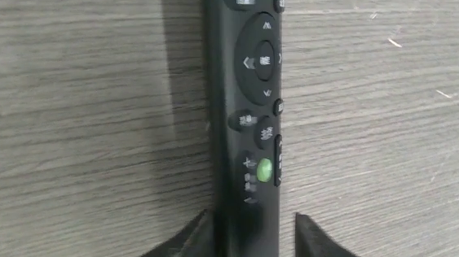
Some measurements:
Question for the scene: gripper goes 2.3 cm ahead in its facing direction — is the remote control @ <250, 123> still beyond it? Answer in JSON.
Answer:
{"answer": false}
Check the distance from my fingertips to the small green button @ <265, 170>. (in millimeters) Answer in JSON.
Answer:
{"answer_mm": 27}
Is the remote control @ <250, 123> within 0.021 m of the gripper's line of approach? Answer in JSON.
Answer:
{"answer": false}
